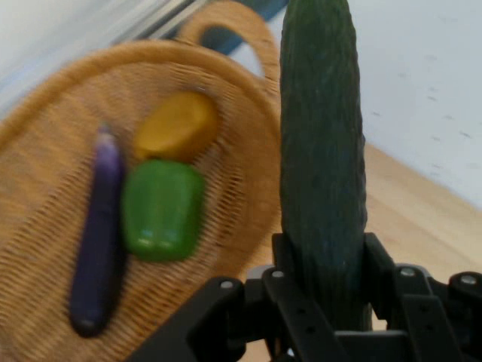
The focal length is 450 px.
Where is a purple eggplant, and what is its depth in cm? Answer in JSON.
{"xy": [99, 241], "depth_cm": 38.1}
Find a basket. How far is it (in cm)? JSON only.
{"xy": [248, 113], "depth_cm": 41.2}
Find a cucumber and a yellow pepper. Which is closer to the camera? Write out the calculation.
Cucumber: pixel (320, 136), depth ≈ 15.1 cm
Yellow pepper: pixel (177, 124), depth ≈ 40.2 cm
Depths: 15.1 < 40.2
Closer: cucumber
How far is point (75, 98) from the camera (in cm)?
43.5
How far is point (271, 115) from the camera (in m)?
0.386
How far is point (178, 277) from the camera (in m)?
0.398
